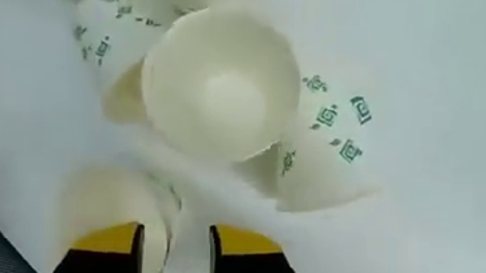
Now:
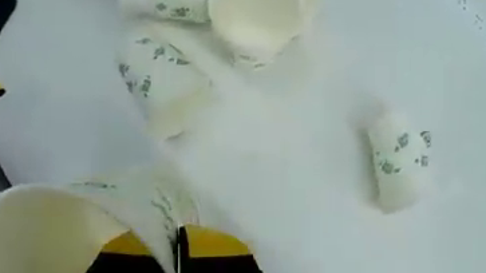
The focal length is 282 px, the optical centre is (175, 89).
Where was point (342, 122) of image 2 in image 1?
[345, 59]
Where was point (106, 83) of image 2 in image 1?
[57, 76]
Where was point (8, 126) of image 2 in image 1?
out of view
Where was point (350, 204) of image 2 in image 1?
[378, 160]
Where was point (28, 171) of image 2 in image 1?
[0, 193]
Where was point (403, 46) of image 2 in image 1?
out of view
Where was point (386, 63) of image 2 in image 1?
out of view
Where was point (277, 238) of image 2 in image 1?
[295, 223]
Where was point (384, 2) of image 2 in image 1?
out of view
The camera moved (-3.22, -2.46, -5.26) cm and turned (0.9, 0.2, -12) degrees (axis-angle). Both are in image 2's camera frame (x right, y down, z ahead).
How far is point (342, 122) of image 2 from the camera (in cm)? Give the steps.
Match in image 1: (345, 59)
Lens distortion: too large to triangulate
Estimated depth ≈ 24.0 cm
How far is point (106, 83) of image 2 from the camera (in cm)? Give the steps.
Match in image 1: (57, 76)
Lens distortion: too large to triangulate
Estimated depth ≈ 30.2 cm
